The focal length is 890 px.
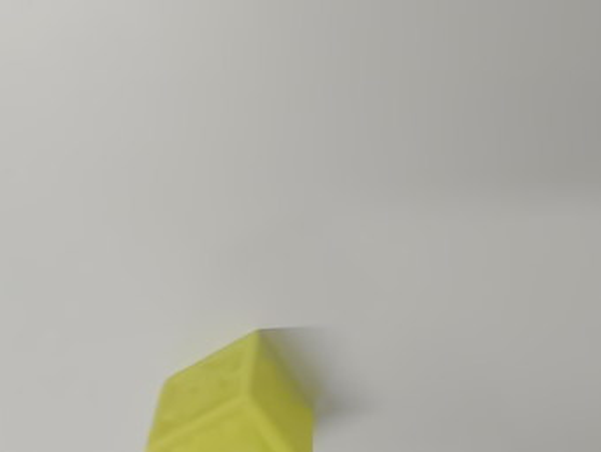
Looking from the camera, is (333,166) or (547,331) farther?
(547,331)

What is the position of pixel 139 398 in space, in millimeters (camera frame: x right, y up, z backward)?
(-78, -84, -446)

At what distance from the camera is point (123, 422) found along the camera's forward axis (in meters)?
0.452

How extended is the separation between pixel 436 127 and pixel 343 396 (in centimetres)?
14.6

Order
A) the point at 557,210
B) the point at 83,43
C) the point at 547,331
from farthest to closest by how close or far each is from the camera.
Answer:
the point at 547,331
the point at 557,210
the point at 83,43

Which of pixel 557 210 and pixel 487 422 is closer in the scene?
pixel 557 210

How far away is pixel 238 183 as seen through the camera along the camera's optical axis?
0.400 meters

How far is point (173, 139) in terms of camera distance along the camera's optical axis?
391mm

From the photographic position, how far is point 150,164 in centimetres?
39.6

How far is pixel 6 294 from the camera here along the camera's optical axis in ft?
1.386

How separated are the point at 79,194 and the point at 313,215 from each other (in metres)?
0.104

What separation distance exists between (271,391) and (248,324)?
3.6cm

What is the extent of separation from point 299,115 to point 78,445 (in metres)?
0.205

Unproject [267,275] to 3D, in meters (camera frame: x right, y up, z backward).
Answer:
(-0.015, -0.023, -0.419)

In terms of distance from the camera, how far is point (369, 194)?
1.318ft

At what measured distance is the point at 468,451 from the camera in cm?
46.0

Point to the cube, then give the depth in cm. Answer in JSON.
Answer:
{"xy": [231, 430], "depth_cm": 39.4}

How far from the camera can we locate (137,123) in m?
0.388
